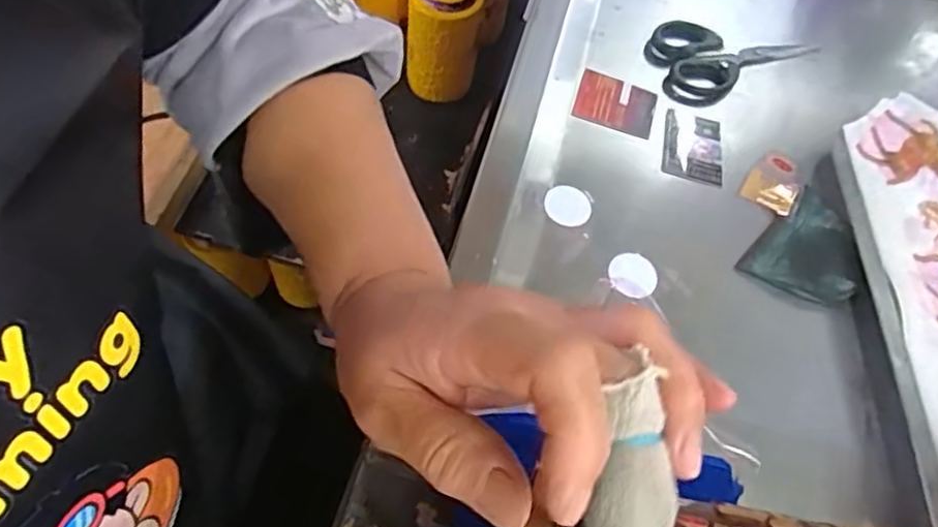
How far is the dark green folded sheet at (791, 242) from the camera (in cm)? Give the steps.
Opposite edges: (813, 189), (736, 271)
Real span ≈ 6.7 cm
Span in pixels = sqrt((813 - 736)^2 + (271 - 189)^2) = 112 px
Focal length ≈ 700 px
Depth = focal length * real span / span in pixels = 700 * 6.7 / 112 = 41.9 cm
